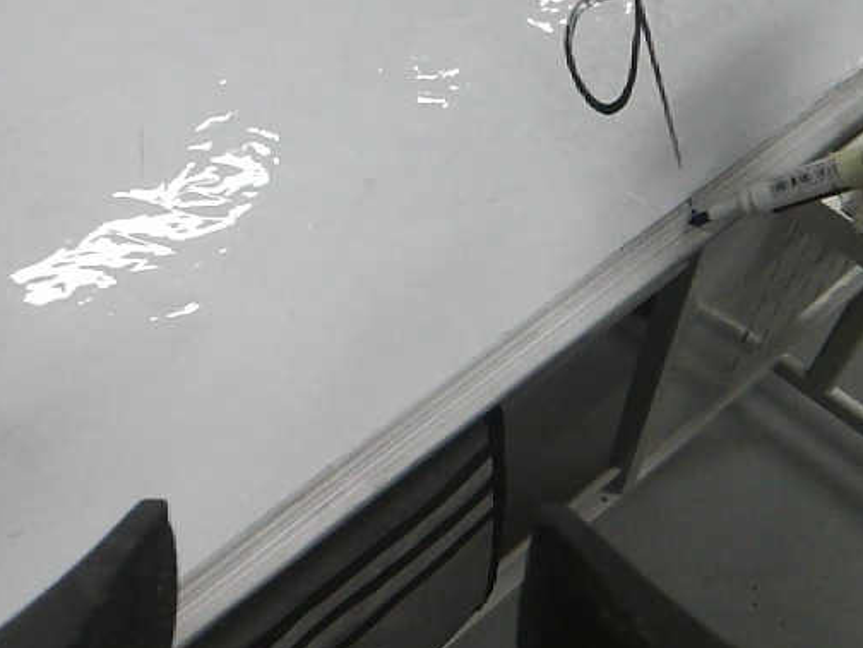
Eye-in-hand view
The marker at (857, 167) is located 281 millimeters from the end effector's fingertips.
